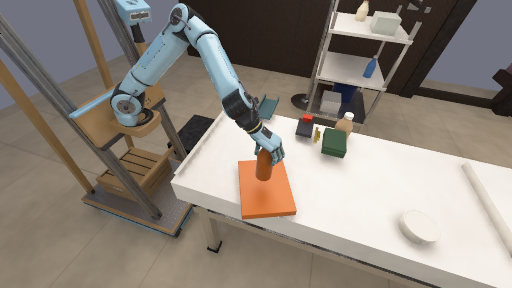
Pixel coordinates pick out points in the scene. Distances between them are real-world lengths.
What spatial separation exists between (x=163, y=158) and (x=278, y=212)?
977 millimetres

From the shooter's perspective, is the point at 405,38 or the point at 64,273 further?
the point at 405,38

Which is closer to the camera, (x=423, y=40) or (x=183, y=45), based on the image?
(x=183, y=45)

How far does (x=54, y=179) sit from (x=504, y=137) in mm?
4923

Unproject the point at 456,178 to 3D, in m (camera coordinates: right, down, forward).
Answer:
(1.009, 0.174, 1.013)

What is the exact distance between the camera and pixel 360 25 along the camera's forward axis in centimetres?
170.2

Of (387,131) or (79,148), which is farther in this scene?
(387,131)

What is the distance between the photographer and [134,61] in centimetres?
106.0

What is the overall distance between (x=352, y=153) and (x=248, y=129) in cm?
72.6

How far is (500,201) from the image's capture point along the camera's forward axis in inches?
34.19

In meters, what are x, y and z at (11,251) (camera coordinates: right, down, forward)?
(-1.617, 0.711, 1.332)

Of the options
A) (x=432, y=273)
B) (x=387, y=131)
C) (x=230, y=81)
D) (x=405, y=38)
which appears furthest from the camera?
(x=387, y=131)

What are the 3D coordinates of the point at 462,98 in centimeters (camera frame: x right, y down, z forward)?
(309.0, -68.1, 301.3)

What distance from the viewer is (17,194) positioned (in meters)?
1.621

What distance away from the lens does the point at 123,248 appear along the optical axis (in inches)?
54.39

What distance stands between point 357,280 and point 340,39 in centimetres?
292.2

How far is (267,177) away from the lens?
798mm

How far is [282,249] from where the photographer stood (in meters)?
1.433

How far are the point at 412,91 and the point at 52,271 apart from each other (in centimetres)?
433.0

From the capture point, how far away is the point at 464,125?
265.8cm

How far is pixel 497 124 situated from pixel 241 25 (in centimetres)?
386.7

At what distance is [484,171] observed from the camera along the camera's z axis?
0.990 meters

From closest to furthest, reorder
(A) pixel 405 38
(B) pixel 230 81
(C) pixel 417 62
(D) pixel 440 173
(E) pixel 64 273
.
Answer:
(B) pixel 230 81 < (D) pixel 440 173 < (E) pixel 64 273 < (A) pixel 405 38 < (C) pixel 417 62
